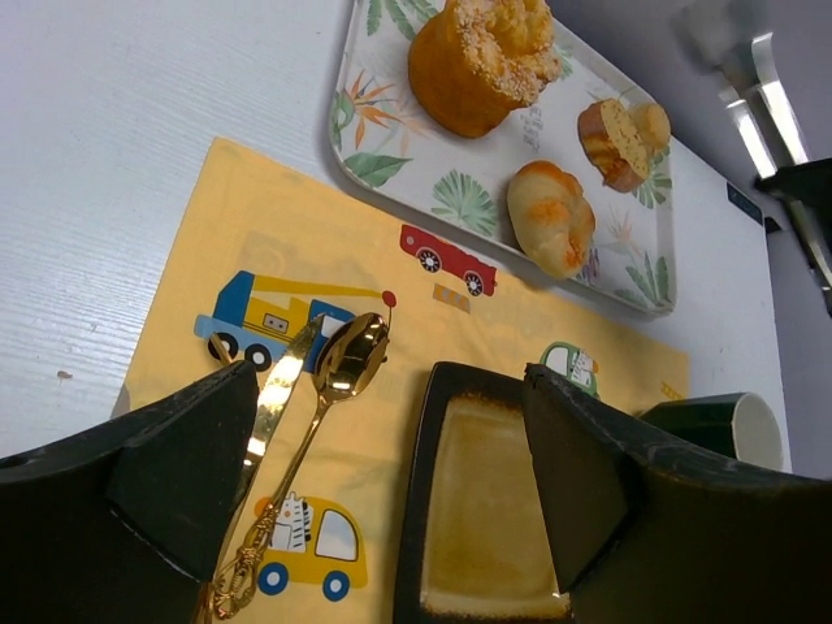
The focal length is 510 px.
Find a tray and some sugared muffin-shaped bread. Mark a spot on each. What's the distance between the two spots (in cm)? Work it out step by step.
Tray: pixel (391, 148), depth ≈ 41.6 cm
Sugared muffin-shaped bread: pixel (481, 59), depth ≈ 38.5 cm
Gap in the image plane ≈ 9.0 cm
Depth gap = 41.6 - 38.5 = 3.1 cm
Straight-line distance = √(gap in the image plane² + depth gap²) = √(9.0² + 3.1²) = 9.5 cm
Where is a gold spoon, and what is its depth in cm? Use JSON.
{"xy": [351, 358], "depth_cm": 33.0}
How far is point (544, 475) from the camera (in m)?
0.125
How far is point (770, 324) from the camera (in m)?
0.738
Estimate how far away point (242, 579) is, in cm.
29.3
